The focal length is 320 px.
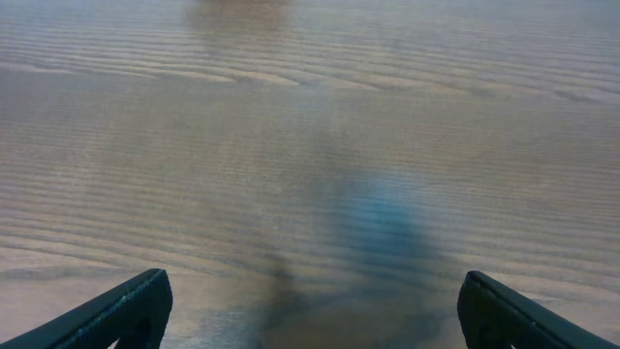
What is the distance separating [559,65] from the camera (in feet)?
1.04

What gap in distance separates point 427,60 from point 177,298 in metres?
0.30

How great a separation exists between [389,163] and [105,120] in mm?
244

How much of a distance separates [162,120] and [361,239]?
195mm

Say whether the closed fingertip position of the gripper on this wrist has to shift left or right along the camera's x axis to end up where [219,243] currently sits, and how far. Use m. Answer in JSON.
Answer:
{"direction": "left", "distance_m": 0.061}

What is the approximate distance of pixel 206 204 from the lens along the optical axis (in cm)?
22.5

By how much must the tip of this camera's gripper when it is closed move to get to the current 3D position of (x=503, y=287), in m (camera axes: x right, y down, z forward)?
(0.050, -0.005, -0.015)

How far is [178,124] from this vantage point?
26.7 cm

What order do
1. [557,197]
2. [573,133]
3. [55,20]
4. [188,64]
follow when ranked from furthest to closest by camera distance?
[55,20] > [188,64] > [573,133] > [557,197]

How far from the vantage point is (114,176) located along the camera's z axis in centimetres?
23.7

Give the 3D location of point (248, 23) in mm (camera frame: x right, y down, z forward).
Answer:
(-73, -171, 355)

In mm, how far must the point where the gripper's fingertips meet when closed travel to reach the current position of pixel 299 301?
102

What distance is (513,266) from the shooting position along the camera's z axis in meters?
0.20

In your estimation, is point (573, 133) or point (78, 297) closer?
point (78, 297)

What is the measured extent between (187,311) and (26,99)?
258 mm

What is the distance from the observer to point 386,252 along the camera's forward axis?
206 mm

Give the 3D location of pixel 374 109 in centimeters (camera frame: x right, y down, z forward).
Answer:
(5.5, -5.8, 28.0)

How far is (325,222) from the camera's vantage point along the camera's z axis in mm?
217

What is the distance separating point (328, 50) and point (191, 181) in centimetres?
19.5

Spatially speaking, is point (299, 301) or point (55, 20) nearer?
point (299, 301)

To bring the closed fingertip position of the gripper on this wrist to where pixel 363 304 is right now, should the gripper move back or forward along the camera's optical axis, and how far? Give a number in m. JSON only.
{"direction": "forward", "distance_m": 0.092}

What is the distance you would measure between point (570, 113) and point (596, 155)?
1.85 inches

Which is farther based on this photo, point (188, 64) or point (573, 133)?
point (188, 64)

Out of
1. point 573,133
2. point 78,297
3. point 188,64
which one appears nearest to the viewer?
point 78,297

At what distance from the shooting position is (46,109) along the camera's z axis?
0.908 feet

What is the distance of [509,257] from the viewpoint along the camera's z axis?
0.670 ft

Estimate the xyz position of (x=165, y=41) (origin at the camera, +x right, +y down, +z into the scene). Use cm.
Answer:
(-15.8, -14.3, 33.5)
